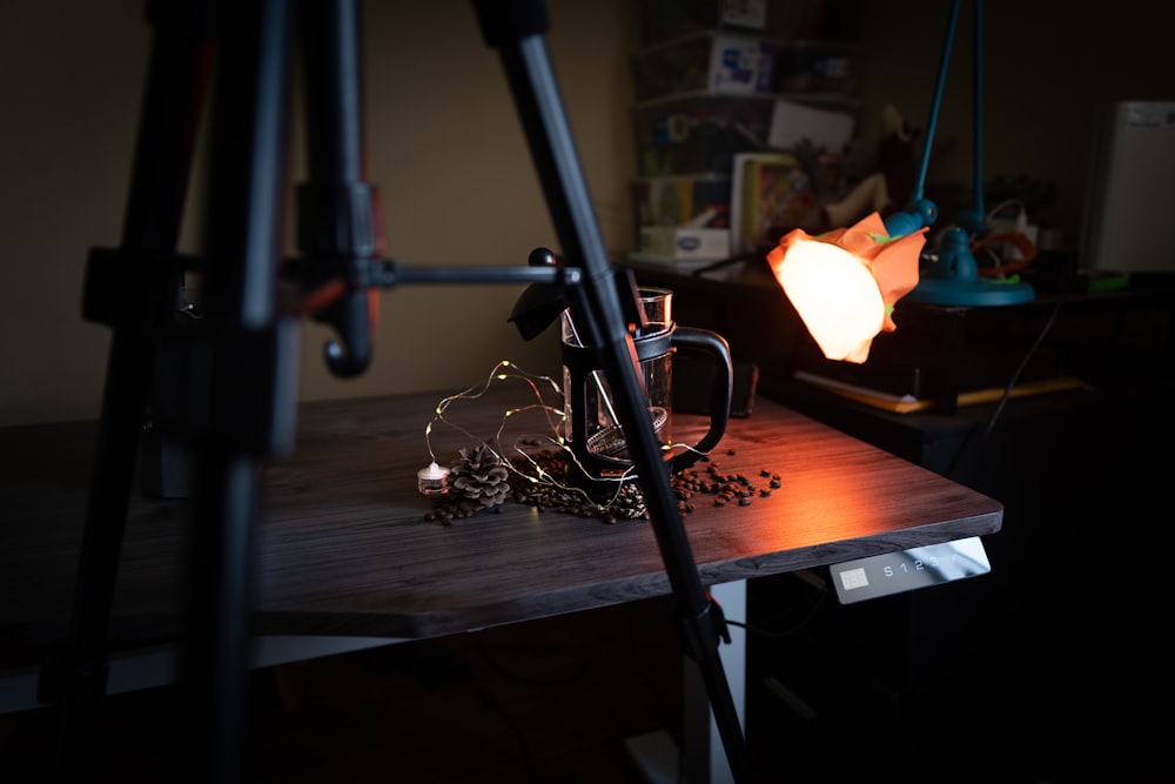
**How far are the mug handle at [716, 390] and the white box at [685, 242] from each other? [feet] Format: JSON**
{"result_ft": 3.6}

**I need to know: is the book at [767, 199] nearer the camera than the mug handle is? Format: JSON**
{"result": false}

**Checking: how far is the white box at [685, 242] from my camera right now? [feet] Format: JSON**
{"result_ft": 7.6}

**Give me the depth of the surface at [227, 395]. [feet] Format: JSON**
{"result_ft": 2.6}

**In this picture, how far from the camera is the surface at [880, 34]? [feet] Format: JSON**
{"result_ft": 7.8}

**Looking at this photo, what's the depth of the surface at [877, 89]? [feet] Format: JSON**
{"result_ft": 7.9}

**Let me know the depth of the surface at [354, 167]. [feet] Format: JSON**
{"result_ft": 2.9}

